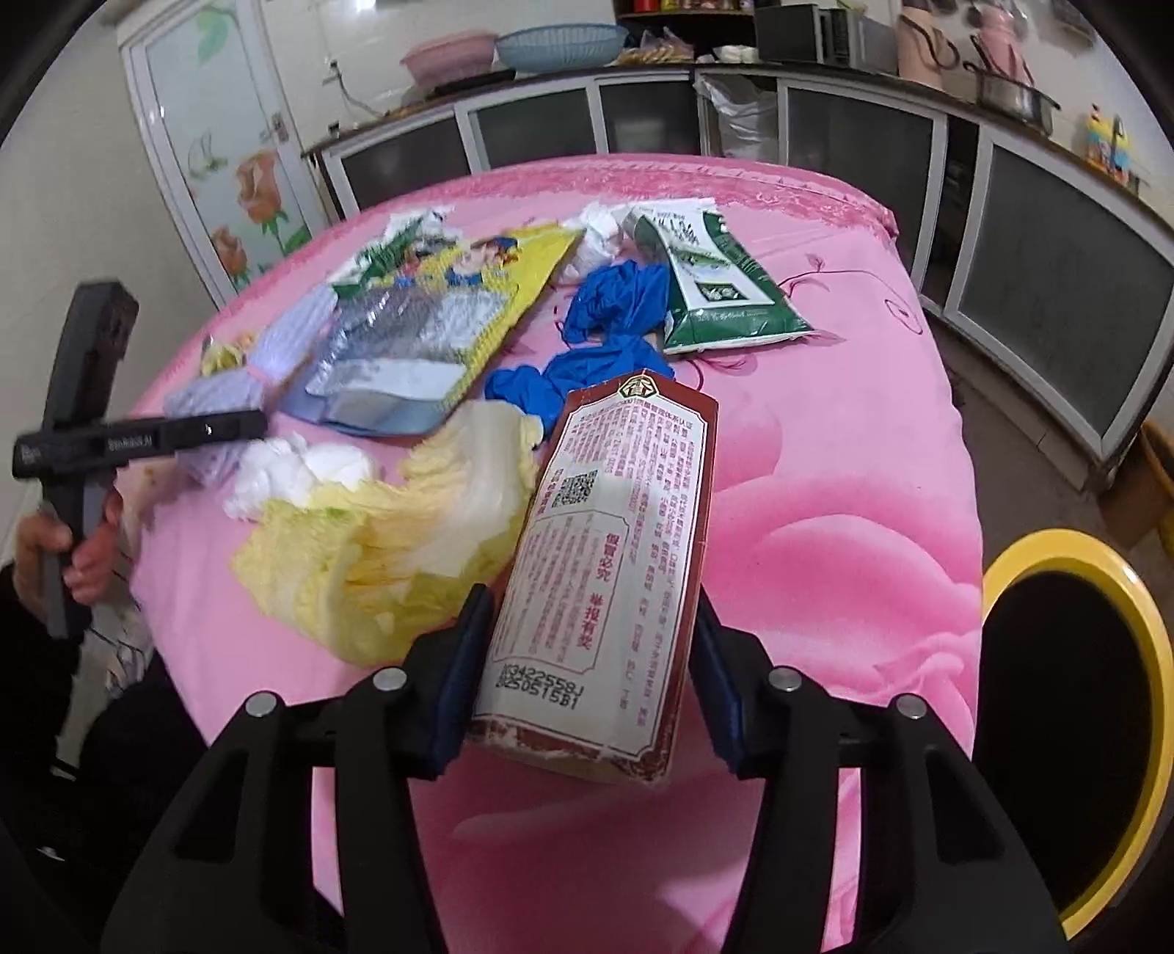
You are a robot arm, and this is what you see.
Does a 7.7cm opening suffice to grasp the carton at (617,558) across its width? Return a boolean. true
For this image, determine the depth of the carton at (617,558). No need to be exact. approx. 10cm
